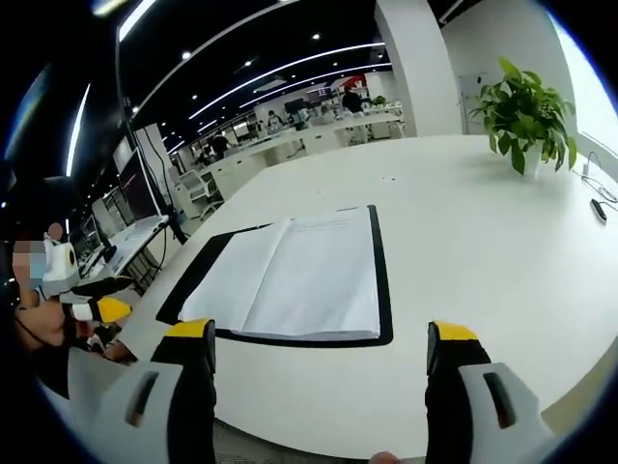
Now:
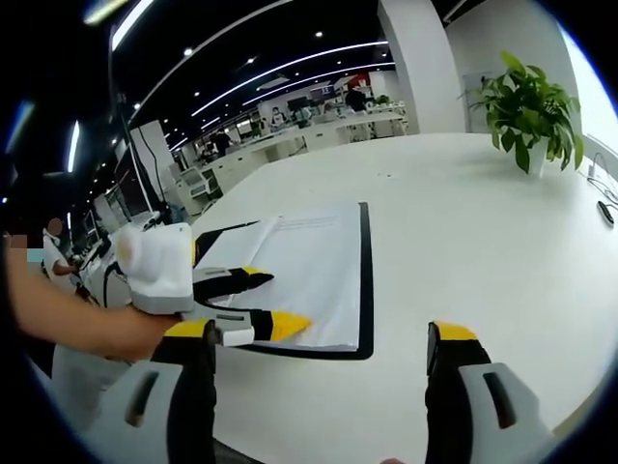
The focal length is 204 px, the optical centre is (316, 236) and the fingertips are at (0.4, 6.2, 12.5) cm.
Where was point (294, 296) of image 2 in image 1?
[311, 294]
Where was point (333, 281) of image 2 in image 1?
[349, 279]
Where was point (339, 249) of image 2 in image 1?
[353, 249]
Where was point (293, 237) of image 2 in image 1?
[308, 238]
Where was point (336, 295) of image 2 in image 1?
[353, 291]
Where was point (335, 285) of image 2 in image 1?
[351, 283]
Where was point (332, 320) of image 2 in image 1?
[351, 313]
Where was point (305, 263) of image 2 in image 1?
[322, 263]
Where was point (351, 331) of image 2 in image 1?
[371, 320]
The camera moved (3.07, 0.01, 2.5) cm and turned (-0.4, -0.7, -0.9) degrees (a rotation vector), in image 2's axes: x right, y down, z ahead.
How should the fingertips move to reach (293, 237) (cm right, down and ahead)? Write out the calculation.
Same point in image 1: (308, 238)
Lens distortion: small
Corrected for the turn = (308, 238) rotated by (0.4, 0.7, 0.9) degrees = (310, 236)
Parallax in x = 310 - 293 = 17 px
Pixels from centre = 310 - 316 = -6 px
Depth = (focal length · move right - pixels from centre · move ahead) / parallax = (204 · 3.07 - (-6) · 2.5) / 17 = (626.28 - (-15)) / 17 = 641.28 / 17 = 37.7 cm
Right of the camera ≈ -4.4 cm
Down from the camera ≈ 0.2 cm
Offset = (right, down, depth) - fingertips = (-4.4, 0.2, 37.7) - (0.4, 6.2, 12.5) = (-4.8, -6.0, 25.2) cm
Between the fingers? no
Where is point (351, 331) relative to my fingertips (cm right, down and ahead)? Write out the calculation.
Same point in image 1: (371, 320)
Lens distortion: too large to triangulate
Depth by eye ≈ 19.1 cm
Right of the camera ≈ 3.5 cm
Down from the camera ≈ 9.7 cm
Offset = (right, down, depth) - fingertips = (3.5, 9.7, 19.1) - (0.4, 6.2, 12.5) = (3.1, 3.5, 6.6) cm
Between the fingers? no
